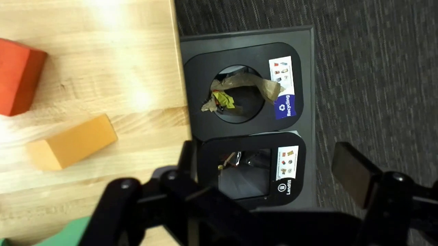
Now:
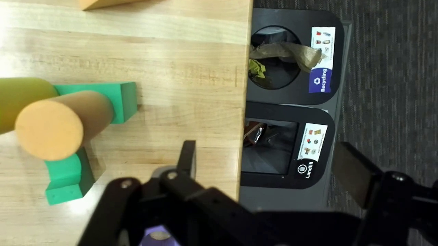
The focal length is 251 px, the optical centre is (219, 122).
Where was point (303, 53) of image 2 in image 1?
[264, 86]
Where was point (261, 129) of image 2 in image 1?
[240, 153]
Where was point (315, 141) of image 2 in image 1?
[290, 161]
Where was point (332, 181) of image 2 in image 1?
[318, 177]
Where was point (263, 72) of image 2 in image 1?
[232, 103]
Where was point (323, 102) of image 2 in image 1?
[291, 125]
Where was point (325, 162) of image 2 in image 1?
[302, 178]
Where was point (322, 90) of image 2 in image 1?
[288, 114]
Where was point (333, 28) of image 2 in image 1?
[289, 57]
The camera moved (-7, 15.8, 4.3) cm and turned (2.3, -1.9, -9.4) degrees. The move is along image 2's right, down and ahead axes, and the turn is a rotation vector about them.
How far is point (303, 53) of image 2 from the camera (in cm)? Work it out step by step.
Same point in image 1: (264, 86)
Lens distortion: small
With the camera's turn undone = (264, 86) rotated by (-2.3, 1.9, 9.4) degrees = (277, 104)
Disparity in y = 104 - 53 = 51 px
Pixels from centre = 104 - 122 = -18 px
Depth = (focal length * move down - pixels from centre * move ahead) / disparity = (251 * 15.8 - (-18) * 4.3) / 51 = (3965.8 - (-77.4)) / 51 = 4043.2 / 51 = 79.3 cm
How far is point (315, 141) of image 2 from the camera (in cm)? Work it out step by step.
Same point in image 1: (290, 161)
Lens distortion: small
With the camera's turn undone = (290, 161) rotated by (-2.3, 1.9, 9.4) degrees = (291, 184)
Disparity in y = 184 - 141 = 43 px
Pixels from centre = 184 - 122 = 62 px
Depth = (focal length * move down - pixels from centre * move ahead) / disparity = (251 * 15.8 - 62 * 4.3) / 43 = (3965.8 - 266.6) / 43 = 3699.2 / 43 = 86.0 cm
